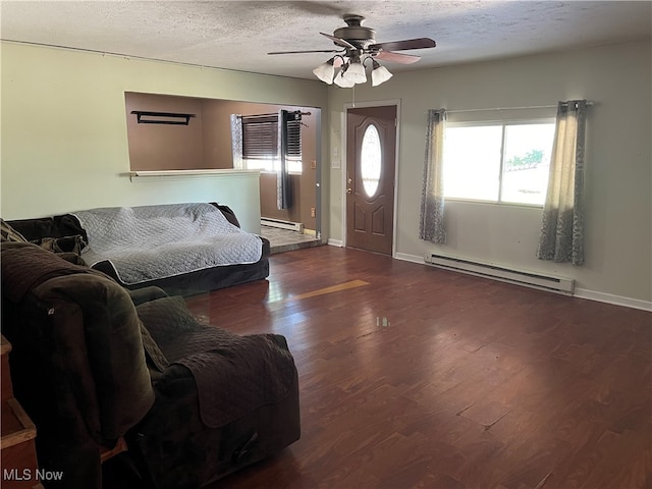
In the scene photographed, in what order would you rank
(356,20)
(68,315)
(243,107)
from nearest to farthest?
(68,315), (356,20), (243,107)

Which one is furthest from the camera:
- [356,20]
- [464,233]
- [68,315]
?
[464,233]

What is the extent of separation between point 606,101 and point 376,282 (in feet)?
9.21

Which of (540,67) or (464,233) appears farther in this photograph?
(464,233)

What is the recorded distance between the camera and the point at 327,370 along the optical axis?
3229mm

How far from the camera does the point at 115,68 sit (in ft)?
16.2

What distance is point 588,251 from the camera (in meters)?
4.77

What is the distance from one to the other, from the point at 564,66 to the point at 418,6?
231 centimetres

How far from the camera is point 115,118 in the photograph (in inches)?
197

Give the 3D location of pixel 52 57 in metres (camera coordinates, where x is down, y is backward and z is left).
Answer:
(-1.74, -4.52, 2.54)

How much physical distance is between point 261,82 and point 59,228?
9.82 feet

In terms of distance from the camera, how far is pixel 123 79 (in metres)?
5.01

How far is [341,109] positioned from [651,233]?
4.10 meters

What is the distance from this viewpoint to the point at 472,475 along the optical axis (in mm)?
2219

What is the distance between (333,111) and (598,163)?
11.9ft

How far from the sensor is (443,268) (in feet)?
19.4

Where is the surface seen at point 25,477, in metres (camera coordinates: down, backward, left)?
(0.75, -1.56, 0.97)

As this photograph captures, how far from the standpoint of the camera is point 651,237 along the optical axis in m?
4.39

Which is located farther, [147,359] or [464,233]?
[464,233]

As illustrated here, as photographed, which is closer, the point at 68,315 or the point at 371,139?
the point at 68,315

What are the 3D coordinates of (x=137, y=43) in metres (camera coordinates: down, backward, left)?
(-1.79, -4.34, 1.69)

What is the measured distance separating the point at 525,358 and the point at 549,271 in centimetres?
195

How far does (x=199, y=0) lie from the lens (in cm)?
301
